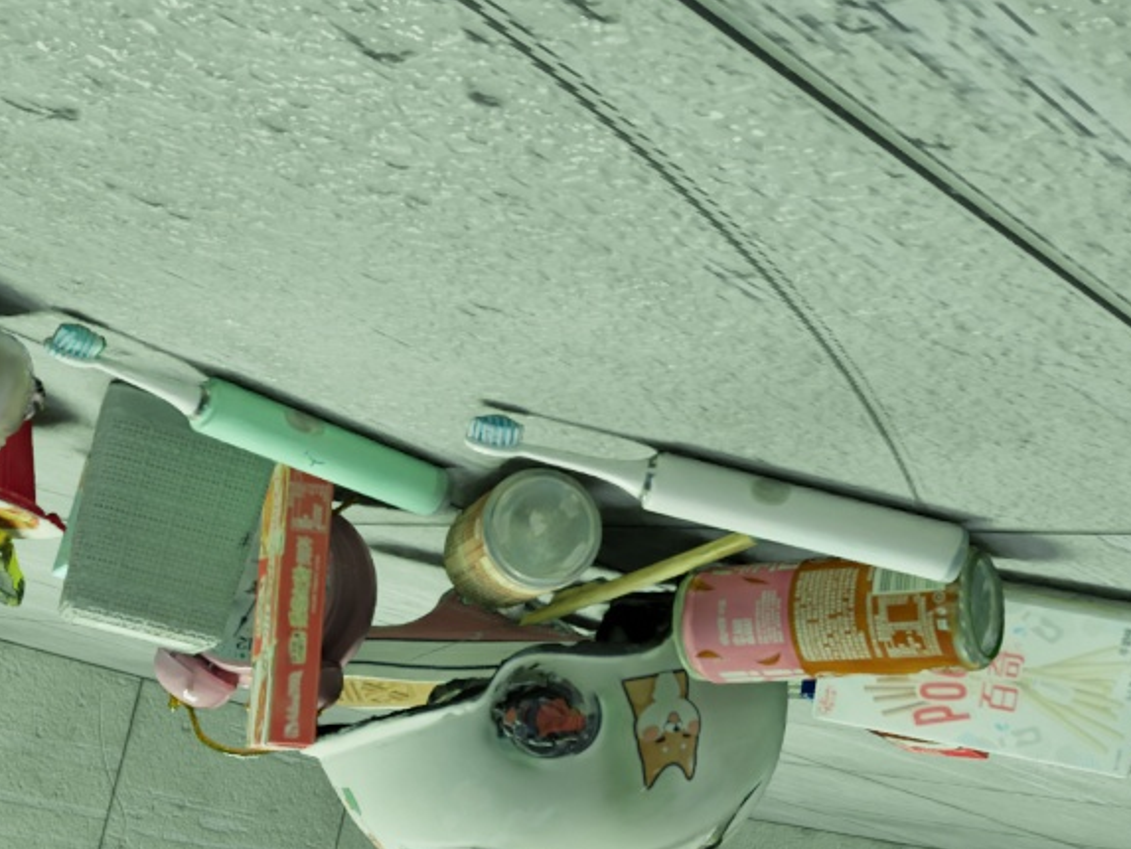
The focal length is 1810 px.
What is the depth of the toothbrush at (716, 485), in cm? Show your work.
Edge pixels: (469, 432), (966, 561)
Physical size across the view ≈ 22.0 cm
Apparent size = √((966 - 469)² + (561 - 432)²) = 513 px
Distance = focal length × physical size / apparent size = 1810 × 22.0 / 513 = 77.6 cm
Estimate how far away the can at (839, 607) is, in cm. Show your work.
Edge pixels: (676, 628), (1004, 607)
Physical size across the view ≈ 15.4 cm
Apparent size = √((1004 - 676)² + (628 - 607)²) = 329 px
Distance = focal length × physical size / apparent size = 1810 × 15.4 / 329 = 84.7 cm
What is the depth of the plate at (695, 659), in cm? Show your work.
Edge pixels: (593, 642), (812, 670)
Physical size across the view ≈ 15.4 cm
Apparent size = √((812 - 593)² + (670 - 642)²) = 221 px
Distance = focal length × physical size / apparent size = 1810 × 15.4 / 221 = 126.1 cm
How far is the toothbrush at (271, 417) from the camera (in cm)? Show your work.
Edge pixels: (46, 337), (450, 503)
Physical size across the view ≈ 20.2 cm
Apparent size = √((450 - 46)² + (503 - 337)²) = 437 px
Distance = focal length × physical size / apparent size = 1810 × 20.2 / 437 = 83.7 cm
